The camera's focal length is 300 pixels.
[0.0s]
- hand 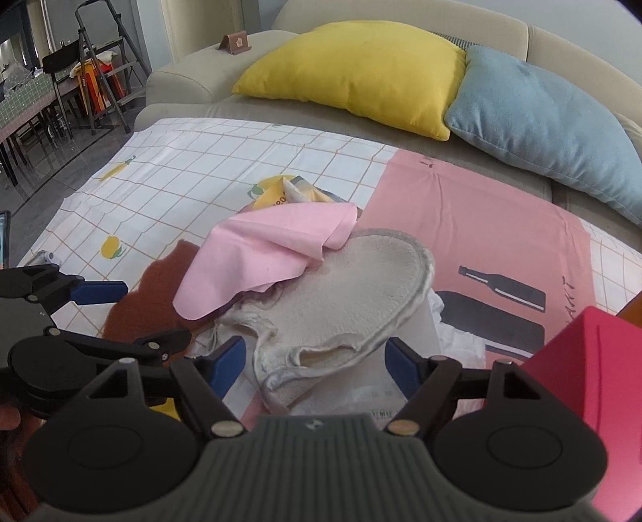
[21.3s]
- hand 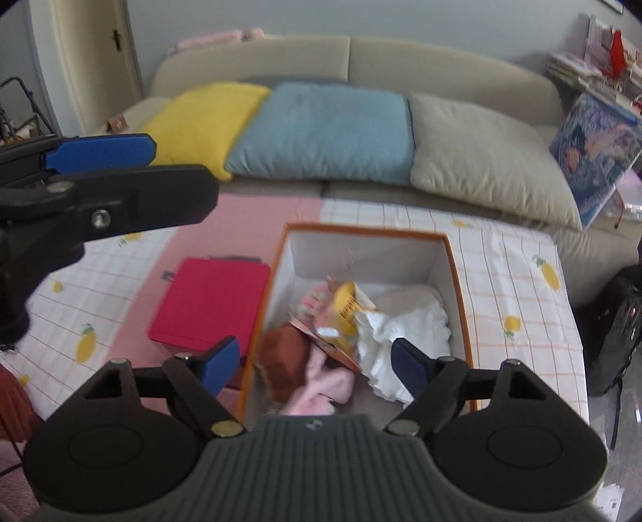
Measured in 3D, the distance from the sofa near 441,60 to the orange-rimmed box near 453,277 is 1090 millimetres.
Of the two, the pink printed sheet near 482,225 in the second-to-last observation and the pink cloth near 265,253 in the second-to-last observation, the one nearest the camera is the pink cloth.
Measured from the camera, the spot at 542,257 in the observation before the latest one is 265 millimetres away.
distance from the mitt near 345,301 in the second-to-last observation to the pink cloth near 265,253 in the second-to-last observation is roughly 71 millimetres
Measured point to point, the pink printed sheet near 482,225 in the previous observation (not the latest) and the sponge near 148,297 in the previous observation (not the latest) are 336 millimetres apart.
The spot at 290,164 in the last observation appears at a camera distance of 620 millimetres.
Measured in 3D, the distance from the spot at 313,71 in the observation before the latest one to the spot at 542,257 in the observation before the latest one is 447 millimetres.
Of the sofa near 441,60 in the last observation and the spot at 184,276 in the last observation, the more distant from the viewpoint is the sofa near 441,60 in the last observation.
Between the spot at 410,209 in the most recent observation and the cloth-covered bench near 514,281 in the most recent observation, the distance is 251 millimetres.
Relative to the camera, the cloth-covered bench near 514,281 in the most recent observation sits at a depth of 457 millimetres.
